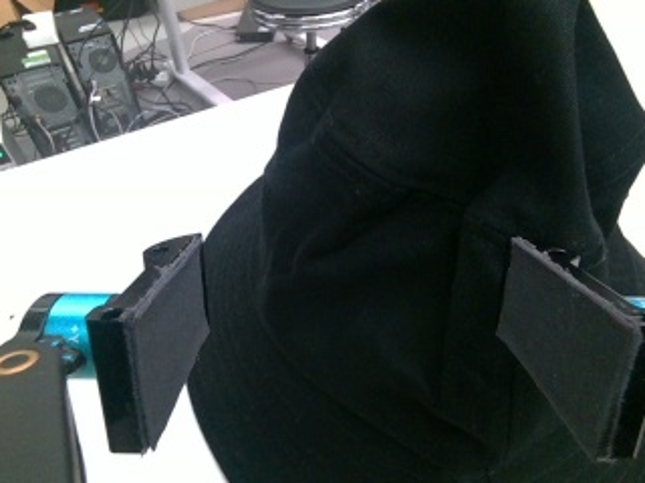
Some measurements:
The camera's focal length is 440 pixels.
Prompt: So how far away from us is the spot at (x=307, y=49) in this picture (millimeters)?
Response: 1217

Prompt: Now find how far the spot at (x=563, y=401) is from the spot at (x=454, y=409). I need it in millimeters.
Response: 61

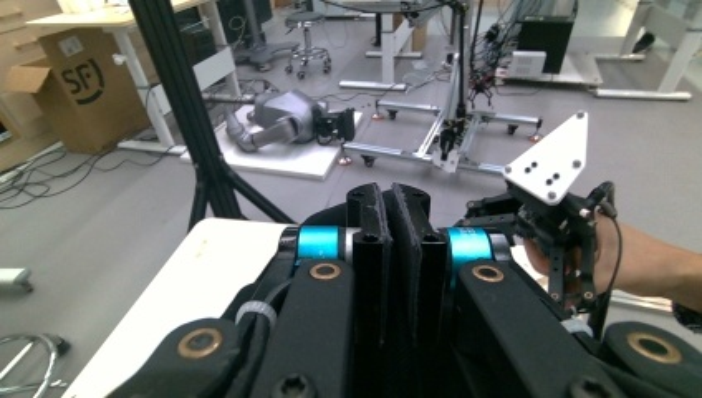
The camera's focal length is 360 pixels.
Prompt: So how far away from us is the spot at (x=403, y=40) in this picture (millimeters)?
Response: 2706

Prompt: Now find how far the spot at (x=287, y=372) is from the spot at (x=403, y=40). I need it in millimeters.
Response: 2951

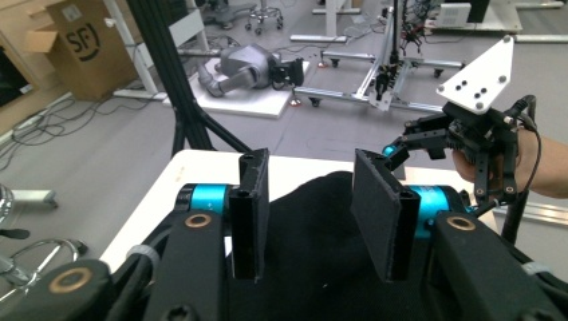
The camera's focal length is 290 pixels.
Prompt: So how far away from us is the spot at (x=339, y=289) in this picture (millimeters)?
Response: 362

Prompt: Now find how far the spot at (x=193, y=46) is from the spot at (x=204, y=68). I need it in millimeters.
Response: 806

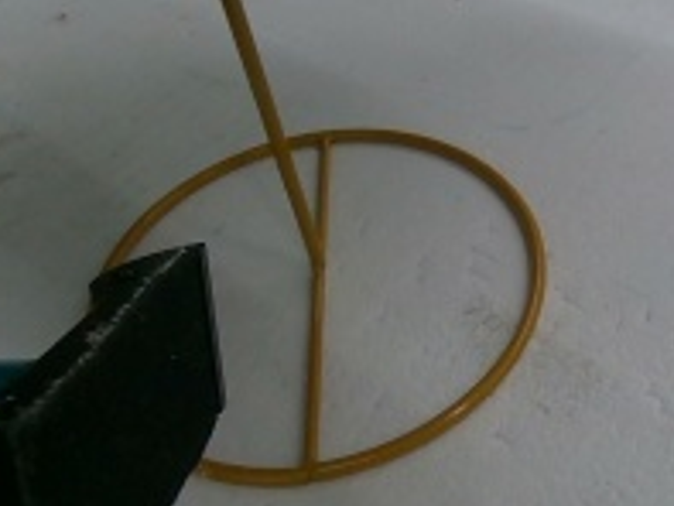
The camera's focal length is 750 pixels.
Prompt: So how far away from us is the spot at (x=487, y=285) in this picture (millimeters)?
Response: 251

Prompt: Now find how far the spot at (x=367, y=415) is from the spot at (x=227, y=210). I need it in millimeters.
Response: 112

